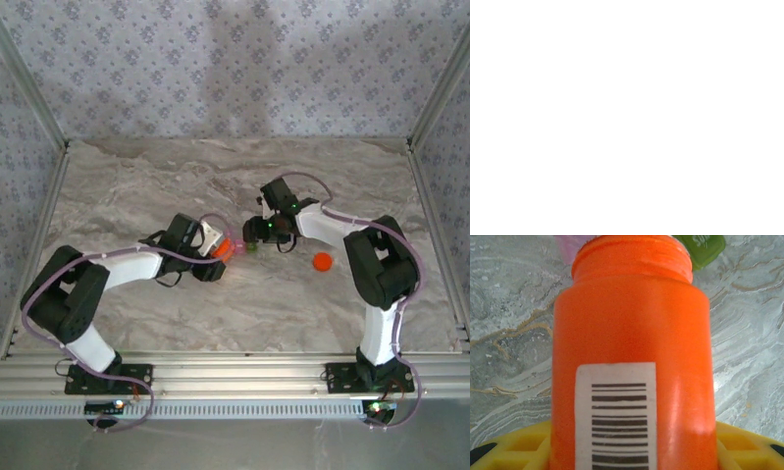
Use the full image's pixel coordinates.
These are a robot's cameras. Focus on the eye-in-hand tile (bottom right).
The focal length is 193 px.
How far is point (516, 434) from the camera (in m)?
0.068
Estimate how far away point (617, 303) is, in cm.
5.4
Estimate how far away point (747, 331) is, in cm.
13.9
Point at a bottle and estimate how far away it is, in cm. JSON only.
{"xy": [632, 358], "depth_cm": 5.3}
